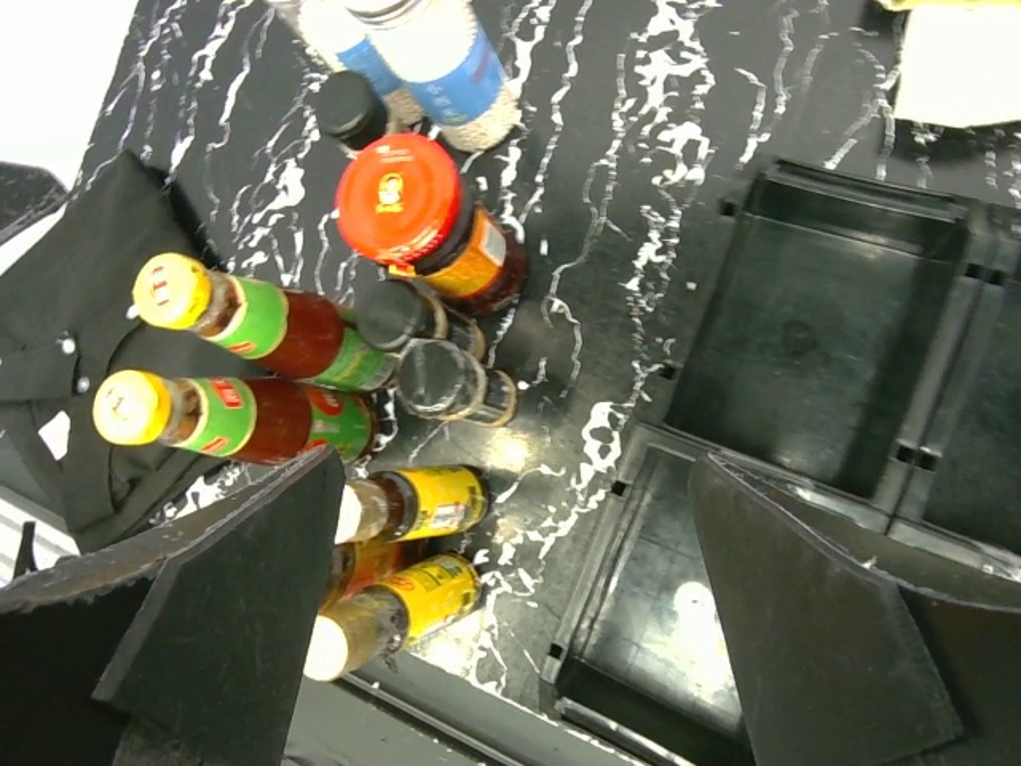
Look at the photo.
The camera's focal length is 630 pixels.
Measured across, the red-lidded jar at (412, 219) comes to 57 mm.
The yellow label at (437, 591) has a depth from the camera of 353 mm.
